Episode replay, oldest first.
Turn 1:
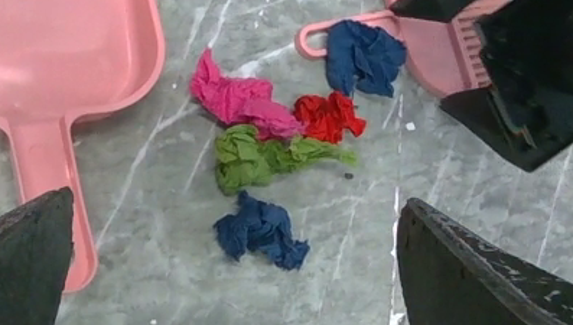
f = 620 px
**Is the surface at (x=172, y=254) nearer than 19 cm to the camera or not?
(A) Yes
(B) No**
B

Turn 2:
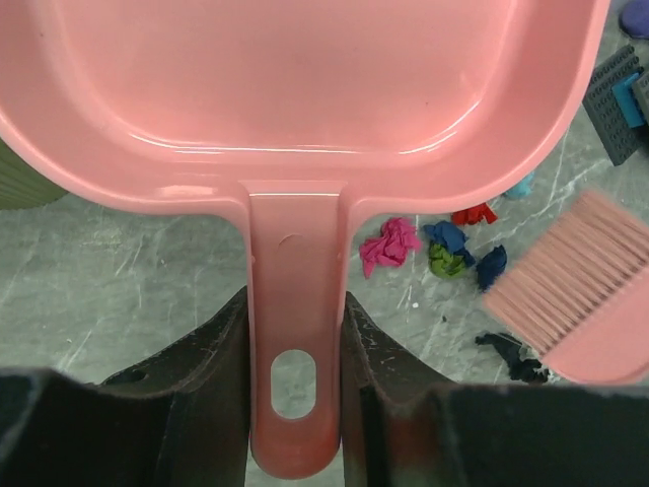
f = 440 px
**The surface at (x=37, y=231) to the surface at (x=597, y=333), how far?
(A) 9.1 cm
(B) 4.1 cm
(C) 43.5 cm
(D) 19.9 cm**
C

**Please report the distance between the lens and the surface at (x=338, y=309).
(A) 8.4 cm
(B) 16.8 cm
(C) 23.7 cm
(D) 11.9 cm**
D

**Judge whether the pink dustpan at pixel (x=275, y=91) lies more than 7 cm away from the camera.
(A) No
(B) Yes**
B

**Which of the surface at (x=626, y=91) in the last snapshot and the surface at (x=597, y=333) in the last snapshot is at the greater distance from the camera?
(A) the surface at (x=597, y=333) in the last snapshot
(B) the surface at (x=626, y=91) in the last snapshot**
B

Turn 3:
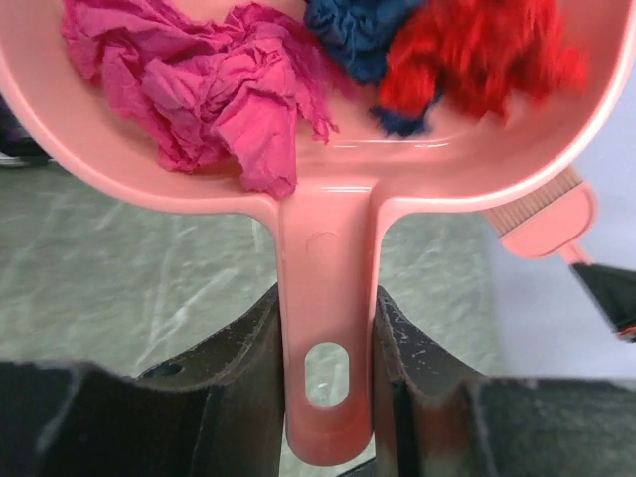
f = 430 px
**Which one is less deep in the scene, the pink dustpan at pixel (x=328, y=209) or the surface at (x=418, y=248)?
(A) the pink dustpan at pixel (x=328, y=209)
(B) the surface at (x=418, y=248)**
A

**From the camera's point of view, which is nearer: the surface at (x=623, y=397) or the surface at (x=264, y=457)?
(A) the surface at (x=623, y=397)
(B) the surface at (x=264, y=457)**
A

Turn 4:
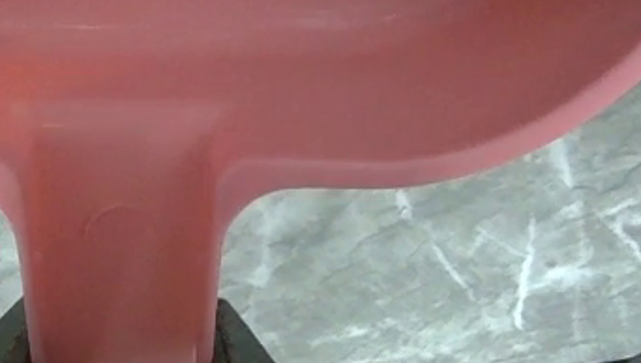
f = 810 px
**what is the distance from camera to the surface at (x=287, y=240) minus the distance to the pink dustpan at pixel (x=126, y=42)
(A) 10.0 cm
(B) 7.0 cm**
A

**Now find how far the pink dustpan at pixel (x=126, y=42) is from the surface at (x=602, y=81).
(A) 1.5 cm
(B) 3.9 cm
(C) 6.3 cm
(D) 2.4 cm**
C

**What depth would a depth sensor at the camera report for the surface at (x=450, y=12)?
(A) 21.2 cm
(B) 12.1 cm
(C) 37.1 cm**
B

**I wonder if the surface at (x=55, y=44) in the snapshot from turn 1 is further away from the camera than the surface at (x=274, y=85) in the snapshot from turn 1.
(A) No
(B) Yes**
A

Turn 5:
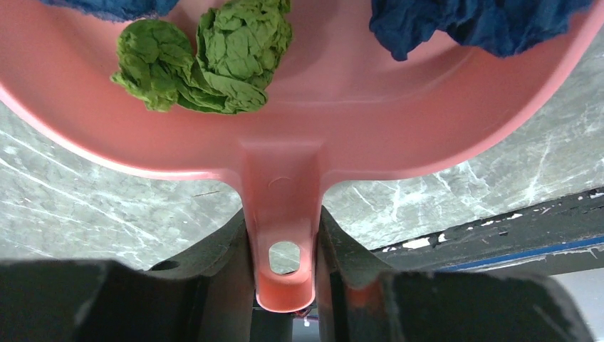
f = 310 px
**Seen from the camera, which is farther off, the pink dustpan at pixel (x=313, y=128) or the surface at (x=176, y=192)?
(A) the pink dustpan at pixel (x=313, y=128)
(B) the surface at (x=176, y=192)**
B

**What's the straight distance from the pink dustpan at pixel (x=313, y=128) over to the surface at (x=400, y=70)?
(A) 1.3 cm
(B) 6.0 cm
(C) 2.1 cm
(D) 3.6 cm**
D

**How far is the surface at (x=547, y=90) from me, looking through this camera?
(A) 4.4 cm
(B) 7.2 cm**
B

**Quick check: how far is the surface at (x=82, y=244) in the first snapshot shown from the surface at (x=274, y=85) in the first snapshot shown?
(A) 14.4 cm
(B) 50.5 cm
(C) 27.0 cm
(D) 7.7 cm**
A

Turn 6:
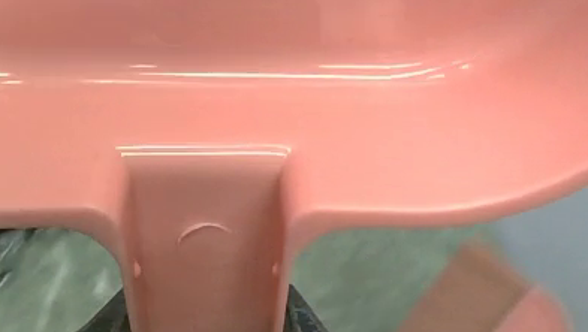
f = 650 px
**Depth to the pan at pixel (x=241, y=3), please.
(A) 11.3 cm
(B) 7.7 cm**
A

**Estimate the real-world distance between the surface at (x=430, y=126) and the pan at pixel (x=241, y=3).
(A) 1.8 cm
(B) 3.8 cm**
B

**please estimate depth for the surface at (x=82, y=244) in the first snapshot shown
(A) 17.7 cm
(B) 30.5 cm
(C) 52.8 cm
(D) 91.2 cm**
B

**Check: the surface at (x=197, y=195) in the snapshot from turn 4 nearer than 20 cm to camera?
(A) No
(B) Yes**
B

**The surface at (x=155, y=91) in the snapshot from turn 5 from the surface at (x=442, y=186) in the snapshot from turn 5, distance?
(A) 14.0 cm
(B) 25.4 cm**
A

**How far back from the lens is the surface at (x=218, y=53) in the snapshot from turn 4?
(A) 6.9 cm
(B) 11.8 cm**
B

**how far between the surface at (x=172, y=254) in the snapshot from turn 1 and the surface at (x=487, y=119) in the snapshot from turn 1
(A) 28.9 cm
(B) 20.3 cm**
B

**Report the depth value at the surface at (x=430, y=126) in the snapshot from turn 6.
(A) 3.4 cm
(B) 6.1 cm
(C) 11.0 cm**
C

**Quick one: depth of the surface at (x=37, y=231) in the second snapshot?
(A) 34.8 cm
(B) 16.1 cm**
A

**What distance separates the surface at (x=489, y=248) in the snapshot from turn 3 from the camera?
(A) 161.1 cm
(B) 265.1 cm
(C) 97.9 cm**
C

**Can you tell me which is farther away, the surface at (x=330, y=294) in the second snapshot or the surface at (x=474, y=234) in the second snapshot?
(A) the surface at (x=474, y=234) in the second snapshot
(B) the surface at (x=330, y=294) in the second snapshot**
A

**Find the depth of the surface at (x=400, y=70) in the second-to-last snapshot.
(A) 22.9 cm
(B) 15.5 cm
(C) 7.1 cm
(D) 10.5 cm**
D

